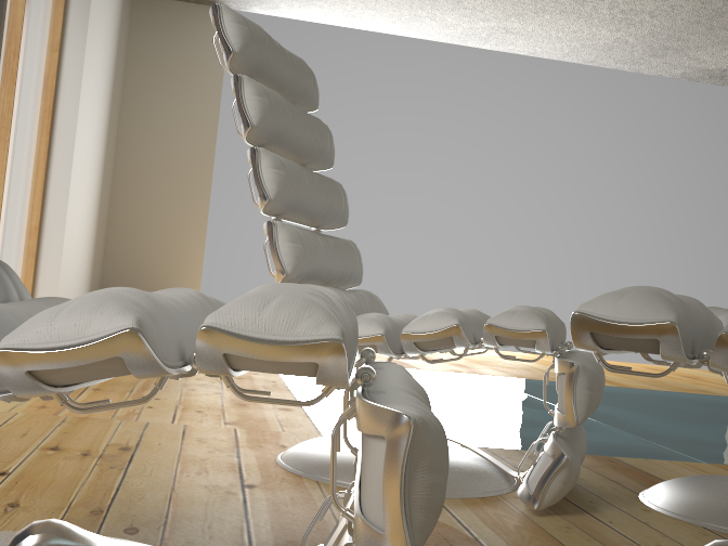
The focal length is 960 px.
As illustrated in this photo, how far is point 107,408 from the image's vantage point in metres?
0.90

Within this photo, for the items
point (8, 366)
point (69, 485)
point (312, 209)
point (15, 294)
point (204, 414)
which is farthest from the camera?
point (204, 414)

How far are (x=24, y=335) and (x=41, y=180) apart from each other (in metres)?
4.67

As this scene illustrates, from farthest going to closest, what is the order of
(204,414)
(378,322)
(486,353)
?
(486,353) → (204,414) → (378,322)

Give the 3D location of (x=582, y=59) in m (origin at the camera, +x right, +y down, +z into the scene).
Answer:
(1.79, -1.75, 7.79)

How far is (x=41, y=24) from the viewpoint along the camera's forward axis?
4.78 meters

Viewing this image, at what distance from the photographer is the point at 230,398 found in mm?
3134

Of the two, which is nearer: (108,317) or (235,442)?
(108,317)

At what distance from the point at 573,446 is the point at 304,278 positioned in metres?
0.67

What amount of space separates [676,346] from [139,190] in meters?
6.67

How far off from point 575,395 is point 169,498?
30.1 inches

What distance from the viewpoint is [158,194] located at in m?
7.41

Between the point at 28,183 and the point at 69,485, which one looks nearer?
the point at 69,485

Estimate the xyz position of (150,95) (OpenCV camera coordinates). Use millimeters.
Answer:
(-1633, -1354, 7393)

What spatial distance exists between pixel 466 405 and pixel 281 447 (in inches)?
55.4

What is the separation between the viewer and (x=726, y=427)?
3719 millimetres

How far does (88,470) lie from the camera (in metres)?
1.85

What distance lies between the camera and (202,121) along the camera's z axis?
7455mm

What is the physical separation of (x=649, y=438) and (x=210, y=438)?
1.55m

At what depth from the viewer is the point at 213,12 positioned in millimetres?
2042

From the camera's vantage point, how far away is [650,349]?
3.67 ft

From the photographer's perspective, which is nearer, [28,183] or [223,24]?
[223,24]

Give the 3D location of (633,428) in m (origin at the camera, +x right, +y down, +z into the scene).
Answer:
(0.96, 0.55, 3.38)
